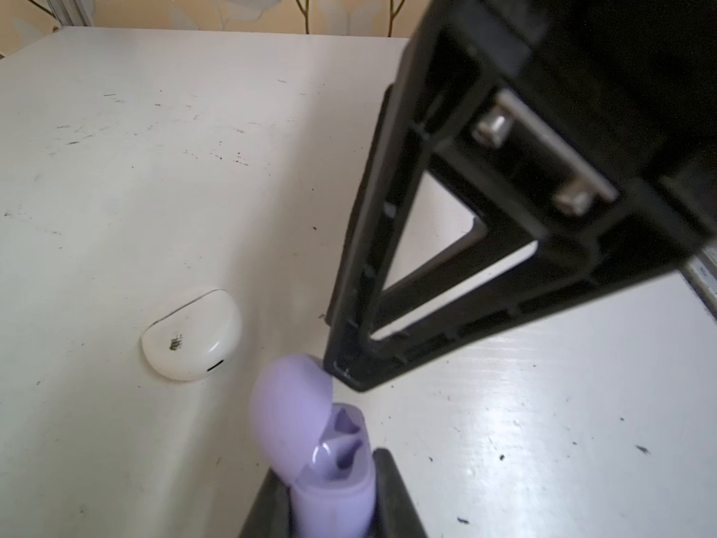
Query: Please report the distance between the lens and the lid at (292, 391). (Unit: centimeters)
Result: Estimated at 8.3 cm.
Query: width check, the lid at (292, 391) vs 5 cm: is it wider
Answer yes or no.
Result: No
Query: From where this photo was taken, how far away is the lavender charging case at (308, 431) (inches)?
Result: Looks like 3.0 in.
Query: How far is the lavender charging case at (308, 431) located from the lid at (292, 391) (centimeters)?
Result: Roughly 1.1 cm.
